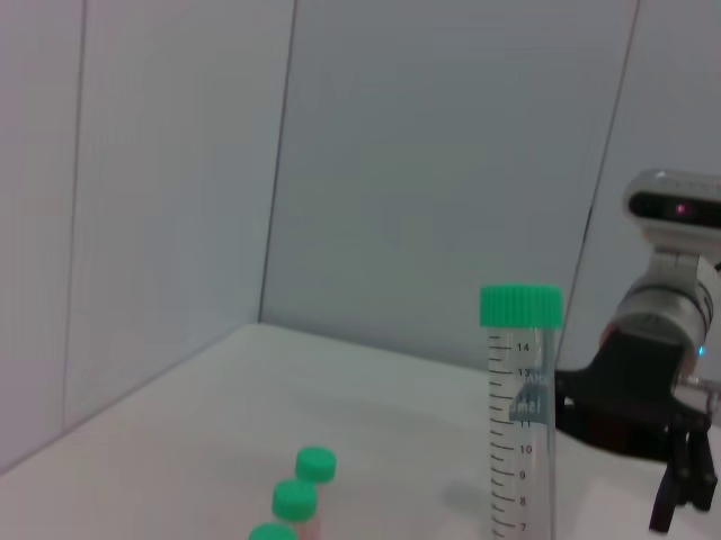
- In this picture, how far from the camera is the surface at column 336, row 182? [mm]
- 839 millimeters
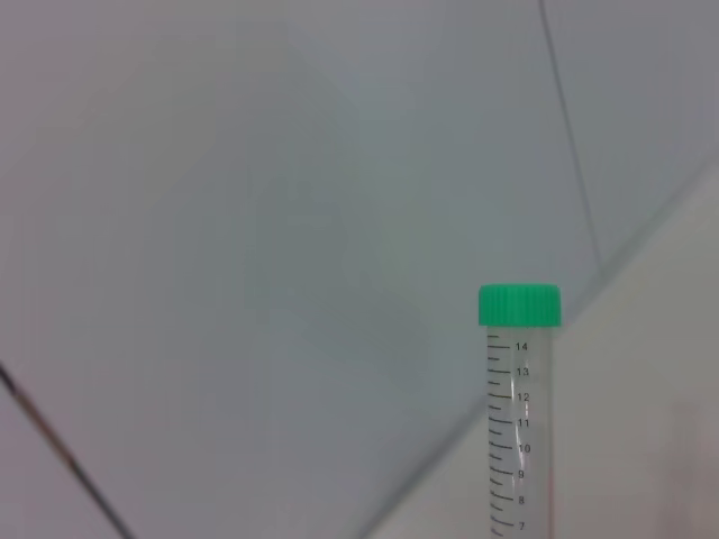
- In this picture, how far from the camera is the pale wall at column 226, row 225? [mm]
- 342 millimeters
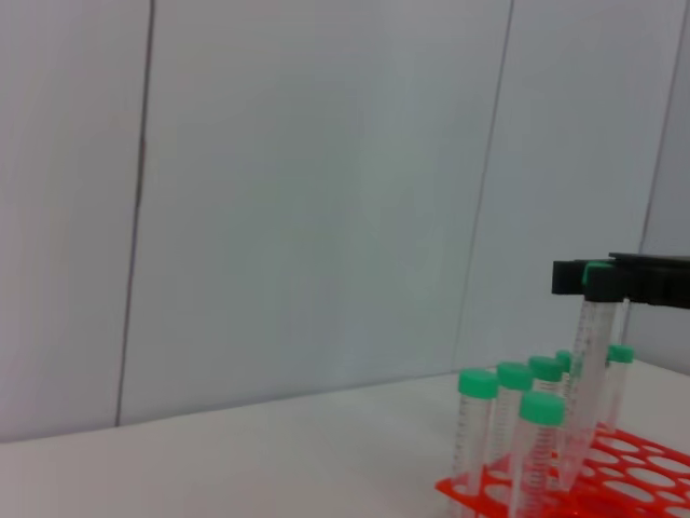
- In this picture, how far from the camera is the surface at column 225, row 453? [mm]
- 478 millimeters
